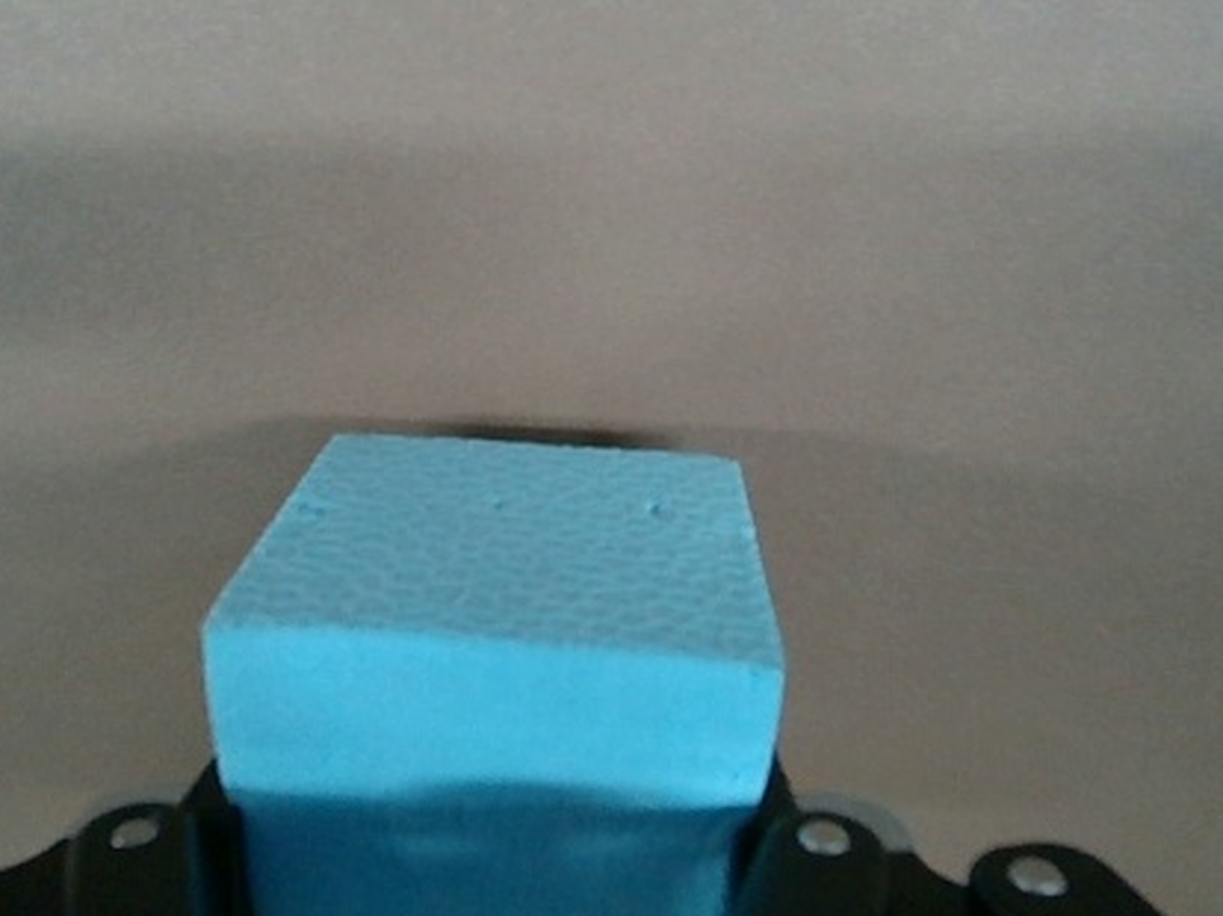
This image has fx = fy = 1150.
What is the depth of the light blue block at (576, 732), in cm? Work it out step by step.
True size ≈ 5.8 cm
Endpoints: (214, 732), (775, 732)
Size in pixels = 775 - 214 = 561 px
Distance from the camera = focal length · true size / size in pixels = 1150 · 5.8 / 561 = 11.9 cm
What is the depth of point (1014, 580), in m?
0.192
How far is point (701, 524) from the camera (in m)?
0.146
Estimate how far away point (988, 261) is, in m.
0.178
